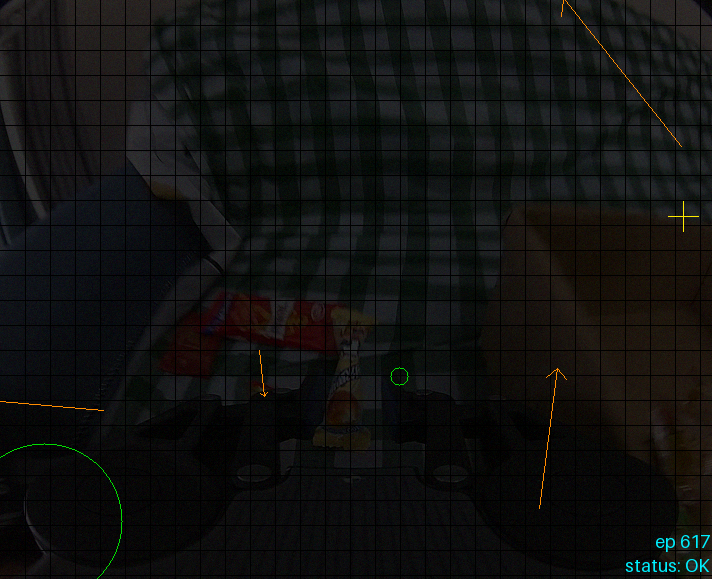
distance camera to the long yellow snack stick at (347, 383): 23.4cm.
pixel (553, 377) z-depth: 13.0cm.
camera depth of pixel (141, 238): 30.0cm.
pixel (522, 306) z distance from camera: 17.8cm.
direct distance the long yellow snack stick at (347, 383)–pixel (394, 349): 6.9cm.
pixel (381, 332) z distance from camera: 30.4cm.
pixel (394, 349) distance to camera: 28.8cm.
